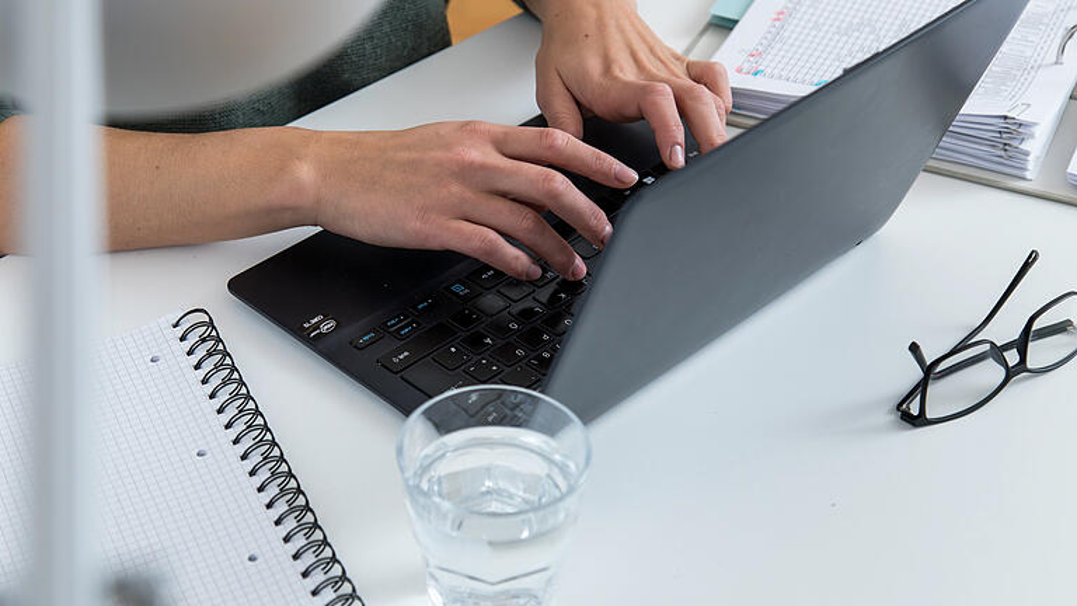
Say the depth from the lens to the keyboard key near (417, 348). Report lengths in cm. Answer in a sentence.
The camera sees the keyboard key near (417, 348) at a depth of 81.1 centimeters.

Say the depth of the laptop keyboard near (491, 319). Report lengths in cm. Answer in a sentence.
The camera sees the laptop keyboard near (491, 319) at a depth of 83.2 centimeters.

